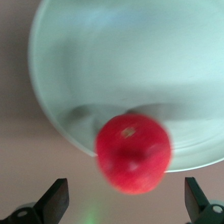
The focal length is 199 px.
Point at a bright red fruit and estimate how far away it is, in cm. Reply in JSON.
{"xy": [134, 153], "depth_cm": 16.5}
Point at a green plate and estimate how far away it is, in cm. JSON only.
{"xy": [179, 63], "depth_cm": 18.0}
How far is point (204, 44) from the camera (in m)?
0.17
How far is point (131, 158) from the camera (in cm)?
16.5
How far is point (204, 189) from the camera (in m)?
0.31
